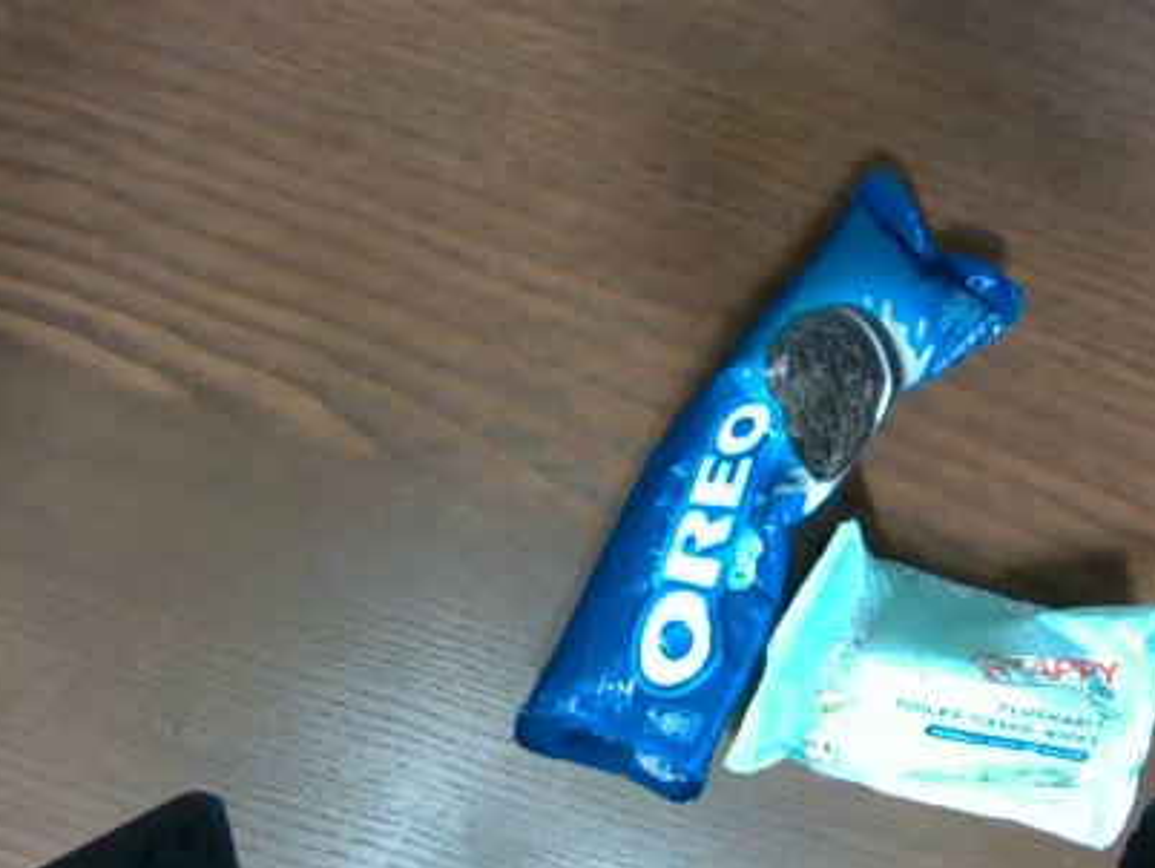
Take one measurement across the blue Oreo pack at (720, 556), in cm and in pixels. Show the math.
Actual size ≈ 18.7 cm
Endpoints: (584, 762), (932, 238)
Size in pixels = √((932 - 584)² + (762 - 238)²) = 629 px
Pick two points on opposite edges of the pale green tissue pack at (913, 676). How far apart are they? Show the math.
Actual size ≈ 11.2 cm
Endpoints: (773, 640), (1151, 738)
Size in pixels = √((1151 - 773)² + (738 - 640)²) = 390 px
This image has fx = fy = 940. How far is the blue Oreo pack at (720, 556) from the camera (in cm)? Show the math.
Depth = focal length × actual size / size in pixels = 940 × 18.7 / 629 = 27.9 cm
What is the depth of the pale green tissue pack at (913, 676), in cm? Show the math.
Depth = focal length × actual size / size in pixels = 940 × 11.2 / 390 = 27.0 cm
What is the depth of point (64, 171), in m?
0.284
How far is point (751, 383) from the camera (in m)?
0.265
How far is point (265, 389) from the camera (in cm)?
28.9
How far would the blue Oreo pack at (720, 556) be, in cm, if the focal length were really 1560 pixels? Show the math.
Depth = focal length × actual size / size in pixels = 1560 × 18.7 / 629 = 46.4 cm
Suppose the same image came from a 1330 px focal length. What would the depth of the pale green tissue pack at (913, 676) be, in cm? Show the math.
Depth = focal length × actual size / size in pixels = 1330 × 11.2 / 390 = 38.2 cm
